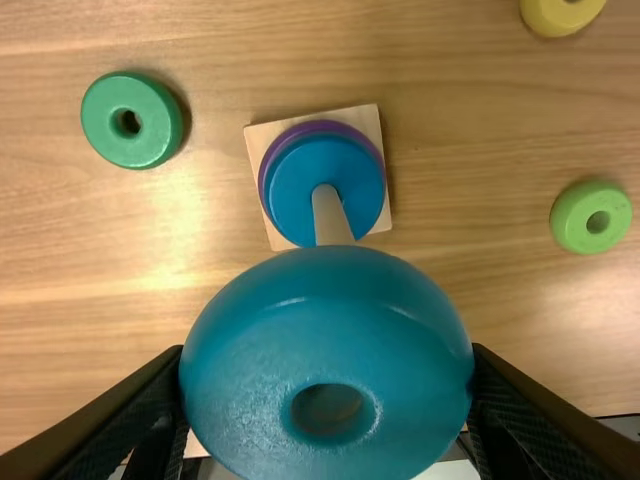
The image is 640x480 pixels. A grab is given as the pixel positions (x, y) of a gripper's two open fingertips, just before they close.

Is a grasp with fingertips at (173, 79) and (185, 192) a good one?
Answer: No

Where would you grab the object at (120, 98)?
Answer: [[116, 54], [159, 181]]

